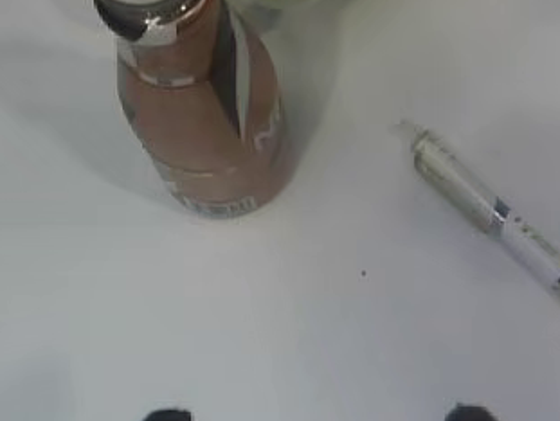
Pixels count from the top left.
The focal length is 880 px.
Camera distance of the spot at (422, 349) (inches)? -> 14 inches
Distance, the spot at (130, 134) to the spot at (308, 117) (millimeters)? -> 81 millimeters
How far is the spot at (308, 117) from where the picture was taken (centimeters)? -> 39 centimeters
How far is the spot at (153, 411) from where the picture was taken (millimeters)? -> 358 millimeters
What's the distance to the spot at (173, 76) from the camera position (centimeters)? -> 28 centimeters
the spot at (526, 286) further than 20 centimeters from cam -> yes
